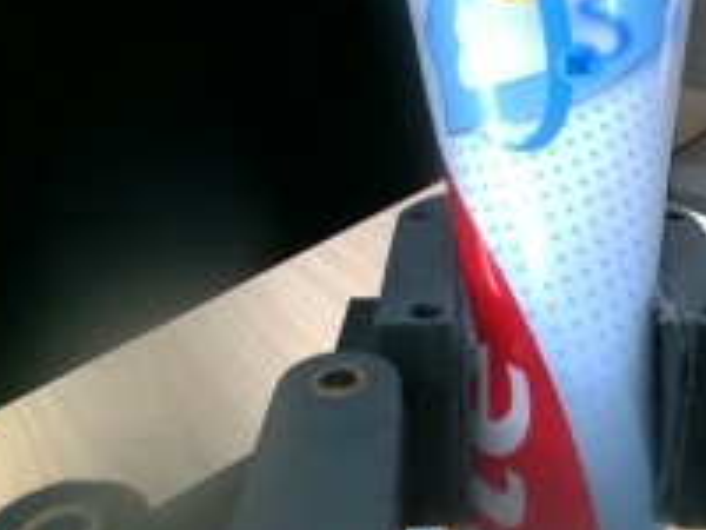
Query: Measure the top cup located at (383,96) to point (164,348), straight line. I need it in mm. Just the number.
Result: not visible
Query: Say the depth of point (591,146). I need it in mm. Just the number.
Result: 76
